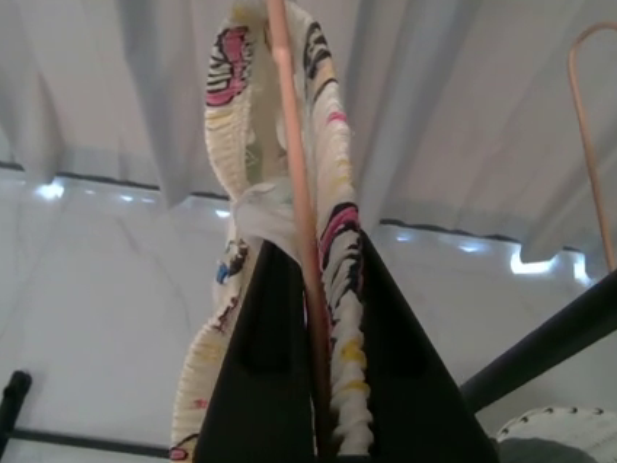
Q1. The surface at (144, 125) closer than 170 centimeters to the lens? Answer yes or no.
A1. yes

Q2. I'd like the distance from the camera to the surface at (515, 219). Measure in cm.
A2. 134.0 centimeters from the camera.

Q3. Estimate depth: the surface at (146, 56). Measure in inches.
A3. The surface at (146, 56) sits about 40.2 inches away.

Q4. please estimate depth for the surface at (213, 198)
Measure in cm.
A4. It's 136.5 centimeters away.

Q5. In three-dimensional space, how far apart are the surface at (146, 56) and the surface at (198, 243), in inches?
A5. Around 19.8 inches.

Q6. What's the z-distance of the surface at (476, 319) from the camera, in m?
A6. I'd say 1.270 meters.

